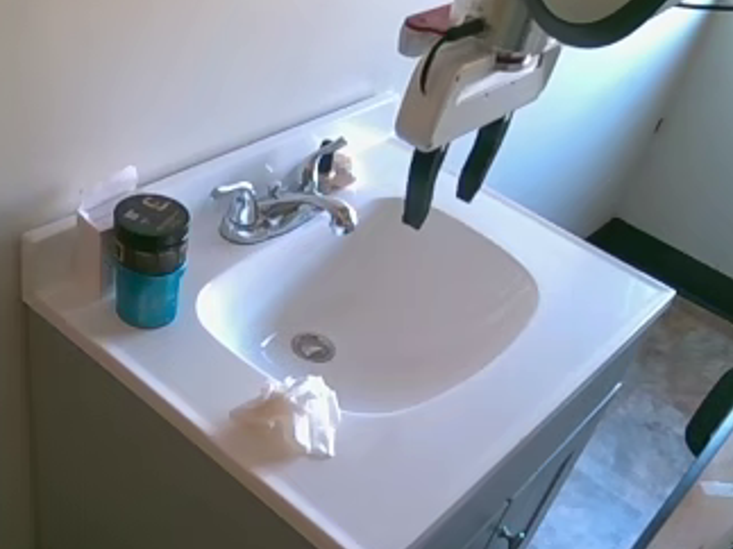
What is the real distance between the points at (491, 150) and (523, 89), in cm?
6.4
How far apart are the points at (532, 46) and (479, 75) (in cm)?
4.5
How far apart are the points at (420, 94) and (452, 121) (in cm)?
4.3
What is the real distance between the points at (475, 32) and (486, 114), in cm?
8.6
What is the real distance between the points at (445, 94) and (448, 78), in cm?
1.2
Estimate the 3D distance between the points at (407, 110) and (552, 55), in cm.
18.1
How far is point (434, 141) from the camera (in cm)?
72.5
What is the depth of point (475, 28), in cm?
70.3
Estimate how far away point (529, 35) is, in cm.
70.0
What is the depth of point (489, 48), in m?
0.709
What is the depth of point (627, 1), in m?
0.558
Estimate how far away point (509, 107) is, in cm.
79.6
